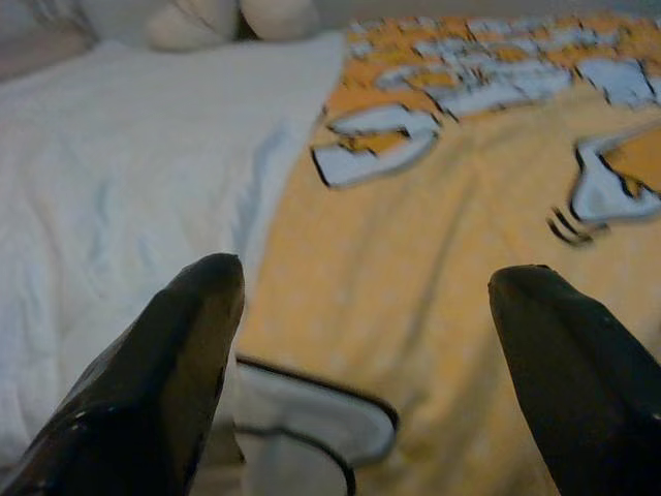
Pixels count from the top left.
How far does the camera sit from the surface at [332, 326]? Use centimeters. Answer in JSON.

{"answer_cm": 28.7}

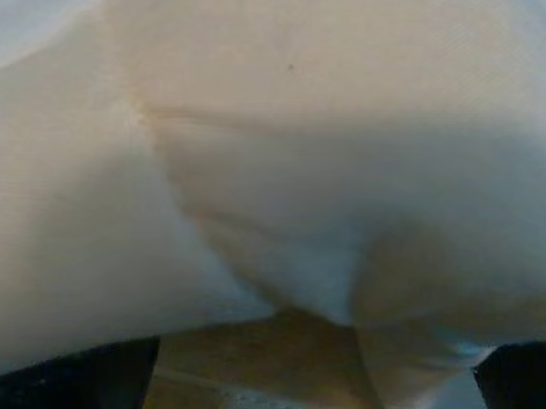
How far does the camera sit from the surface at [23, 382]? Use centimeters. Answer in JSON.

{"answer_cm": 6.0}

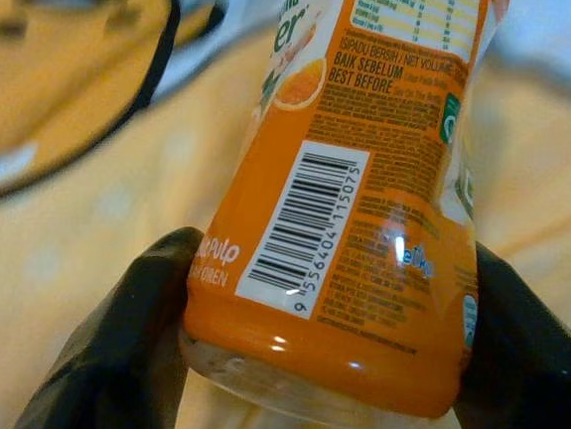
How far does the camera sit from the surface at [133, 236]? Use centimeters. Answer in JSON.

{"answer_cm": 12.4}

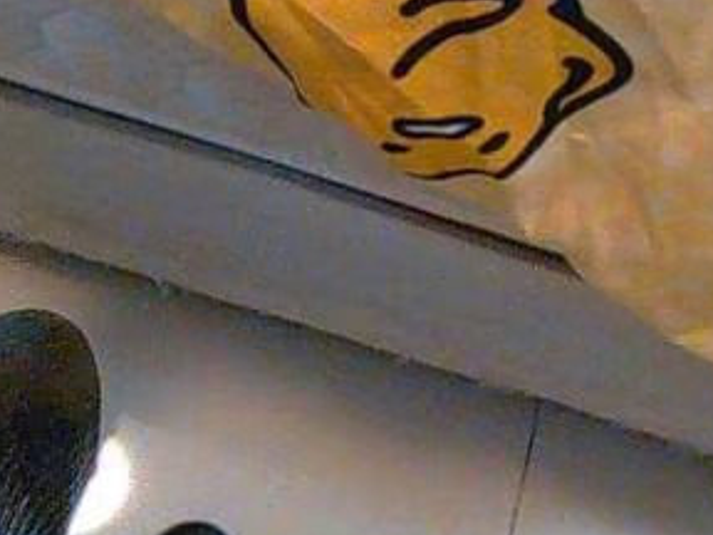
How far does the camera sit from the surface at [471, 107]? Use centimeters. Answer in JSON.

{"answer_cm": 33.9}

